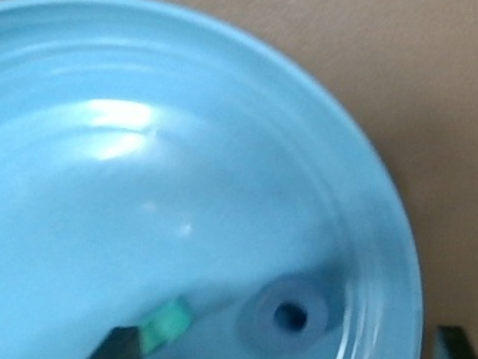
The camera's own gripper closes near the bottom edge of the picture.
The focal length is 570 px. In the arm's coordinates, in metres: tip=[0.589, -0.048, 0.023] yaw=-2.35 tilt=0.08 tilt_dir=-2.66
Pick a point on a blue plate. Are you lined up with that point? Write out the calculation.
Blue plate: pixel (77, 159)
Where the gripper would land: (288, 310)
Offset right in the picture ≈ -0.068 m
Offset up in the picture ≈ 0.051 m
Picture right, in the arm's axes = (cos(yaw), sin(yaw)) = (cos(-2.35), sin(-2.35)) = (-0.703, -0.711)
Picture up, in the arm's axes = (-sin(yaw), cos(yaw)) = (0.711, -0.703)
Move = offset right × picture right + offset up × picture up = -0.068 × (-0.703, -0.711) + 0.051 × (0.711, -0.703) = (0.084, 0.012) m
Goal = tip + move = (0.589, -0.048) + (0.084, 0.012) = (0.673, -0.036) m
Distance to move = √(0.084² + 0.012²) = 0.085 m
Lined up (within 0.02 m)? 0.085 ≥ 0.02, so no
